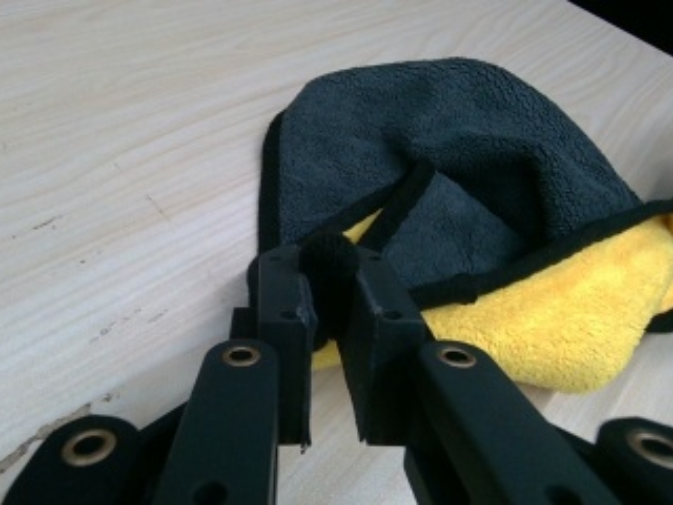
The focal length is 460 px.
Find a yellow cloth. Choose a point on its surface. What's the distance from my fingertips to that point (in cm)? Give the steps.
Where the fingertips would meet: at (318, 283), depth: about 11.4 cm
Yellow cloth: at (556, 325), depth: about 18.1 cm
Forward = object depth - fingertip depth = 18.1 - 11.4 = 6.7 cm
Right of the fingertips: about 10.0 cm
Down from the fingertips: about 2.1 cm
Total distance = sqrt(forward^2 + right^2 + down^2) = sqrt(6.7^2 + 10.0^2 + 2.1^2) = 12.2 cm
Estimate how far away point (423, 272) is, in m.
0.203
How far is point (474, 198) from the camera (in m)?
0.236
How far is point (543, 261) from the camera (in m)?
0.190
